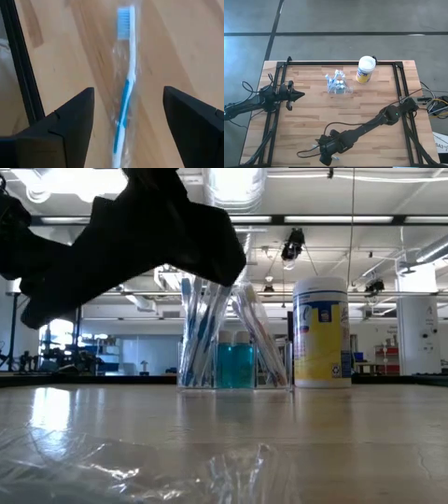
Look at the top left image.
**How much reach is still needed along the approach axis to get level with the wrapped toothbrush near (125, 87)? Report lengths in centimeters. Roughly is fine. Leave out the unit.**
5

